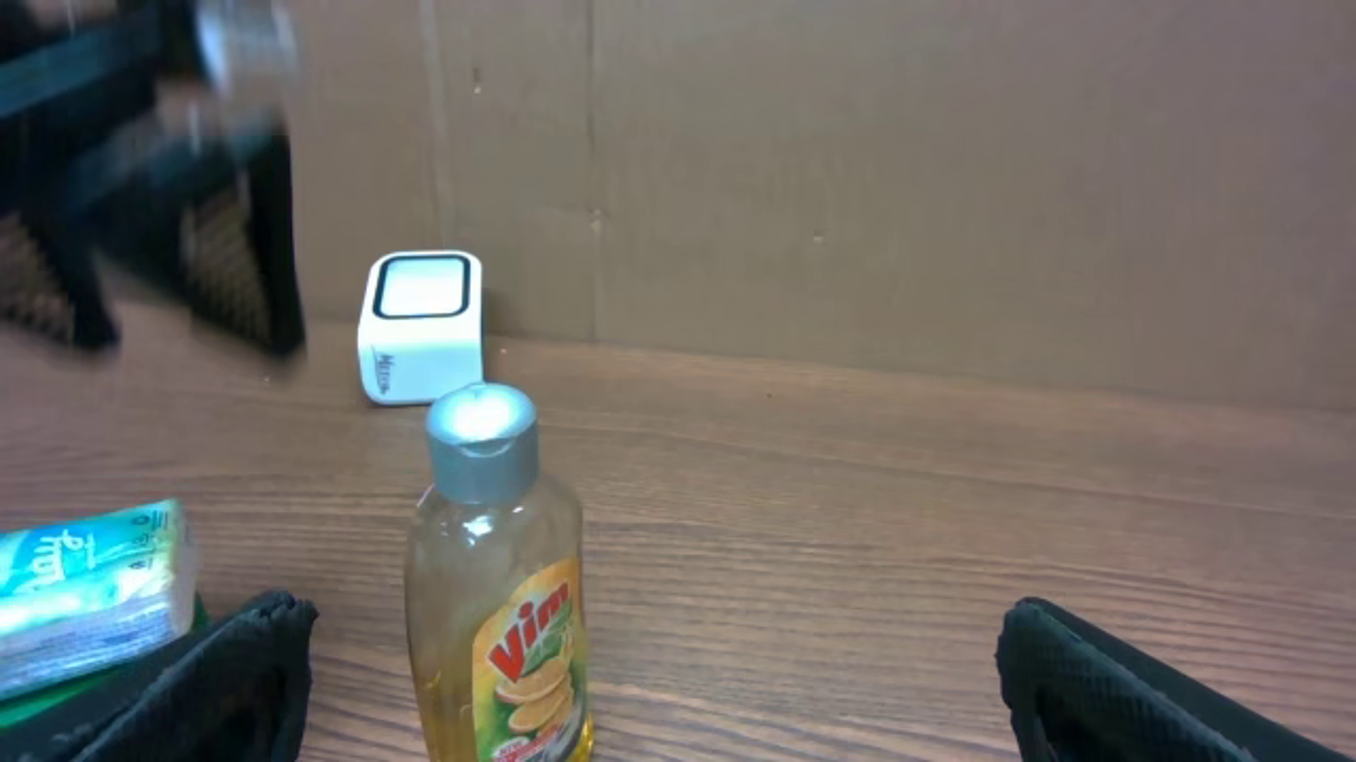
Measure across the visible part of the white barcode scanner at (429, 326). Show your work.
Real size ≈ 9.0 cm
Edges: (358, 329), (480, 325)
Size in pixels = √((480 − 358)² + (329 − 325)²) = 122 px
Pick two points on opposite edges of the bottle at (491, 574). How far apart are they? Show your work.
Real size ≈ 5.3 cm
Edges: (406, 578), (579, 570)
Size in pixels = √((579 − 406)² + (578 − 570)²) = 173 px
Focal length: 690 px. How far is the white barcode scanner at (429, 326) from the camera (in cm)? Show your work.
Depth = focal length × real size / size in pixels = 690 × 9.0 / 122 = 50.9 cm
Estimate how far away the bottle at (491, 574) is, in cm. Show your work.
Depth = focal length × real size / size in pixels = 690 × 5.3 / 173 = 21.1 cm
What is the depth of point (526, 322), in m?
0.660
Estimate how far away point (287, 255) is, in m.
0.218
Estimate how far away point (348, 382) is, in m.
0.564
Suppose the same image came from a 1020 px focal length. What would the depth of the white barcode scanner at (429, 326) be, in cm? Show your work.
Depth = focal length × real size / size in pixels = 1020 × 9.0 / 122 = 75.2 cm
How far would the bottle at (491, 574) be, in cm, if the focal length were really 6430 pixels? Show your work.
Depth = focal length × real size / size in pixels = 6430 × 5.3 / 173 = 197.0 cm
